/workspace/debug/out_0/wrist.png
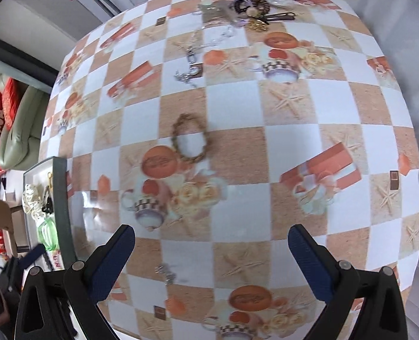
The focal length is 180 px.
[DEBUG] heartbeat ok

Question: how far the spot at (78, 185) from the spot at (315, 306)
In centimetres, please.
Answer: 40.7

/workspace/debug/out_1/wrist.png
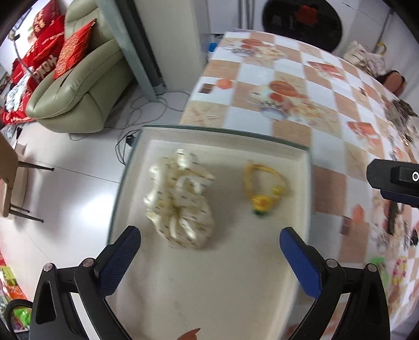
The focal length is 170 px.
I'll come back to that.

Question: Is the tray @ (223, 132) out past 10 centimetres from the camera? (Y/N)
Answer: Y

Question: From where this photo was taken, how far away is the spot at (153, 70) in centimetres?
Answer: 81.1

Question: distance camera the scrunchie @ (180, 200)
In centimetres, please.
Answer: 15.4

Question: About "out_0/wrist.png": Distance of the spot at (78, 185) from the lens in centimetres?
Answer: 26.2

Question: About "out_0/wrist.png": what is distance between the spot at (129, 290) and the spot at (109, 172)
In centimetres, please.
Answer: 18.6

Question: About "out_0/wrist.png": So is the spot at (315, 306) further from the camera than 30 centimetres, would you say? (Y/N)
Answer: N

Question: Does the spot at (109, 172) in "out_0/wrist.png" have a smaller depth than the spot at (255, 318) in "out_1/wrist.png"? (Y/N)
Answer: N

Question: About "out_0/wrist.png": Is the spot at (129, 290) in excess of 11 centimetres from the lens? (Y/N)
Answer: Y

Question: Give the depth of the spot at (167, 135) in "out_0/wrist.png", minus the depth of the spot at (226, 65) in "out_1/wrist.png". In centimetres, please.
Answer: -5.2

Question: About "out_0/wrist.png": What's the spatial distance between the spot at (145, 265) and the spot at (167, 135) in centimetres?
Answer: 17.9

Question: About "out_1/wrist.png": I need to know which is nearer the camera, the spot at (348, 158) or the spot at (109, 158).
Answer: spot at (348, 158)

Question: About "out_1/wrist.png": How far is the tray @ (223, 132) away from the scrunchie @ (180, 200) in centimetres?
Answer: 9.1

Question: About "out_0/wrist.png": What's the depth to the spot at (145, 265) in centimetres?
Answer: 21.3

